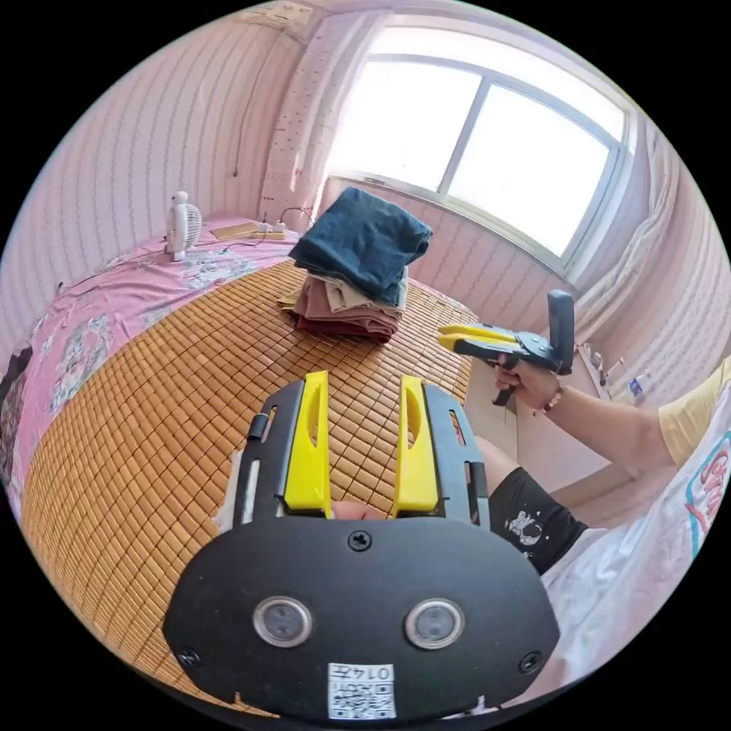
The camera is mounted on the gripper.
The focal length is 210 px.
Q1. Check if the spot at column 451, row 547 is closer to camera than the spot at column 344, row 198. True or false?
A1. true

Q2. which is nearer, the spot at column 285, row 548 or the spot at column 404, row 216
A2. the spot at column 285, row 548

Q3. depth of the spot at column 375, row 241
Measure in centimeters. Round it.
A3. 43 cm

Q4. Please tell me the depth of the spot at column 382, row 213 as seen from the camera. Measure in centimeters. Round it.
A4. 42 cm

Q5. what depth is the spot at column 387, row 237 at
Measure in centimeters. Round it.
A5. 43 cm

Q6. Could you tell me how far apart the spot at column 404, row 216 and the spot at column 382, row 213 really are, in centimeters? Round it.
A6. 5 cm

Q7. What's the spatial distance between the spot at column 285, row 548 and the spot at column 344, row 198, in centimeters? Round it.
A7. 58 cm

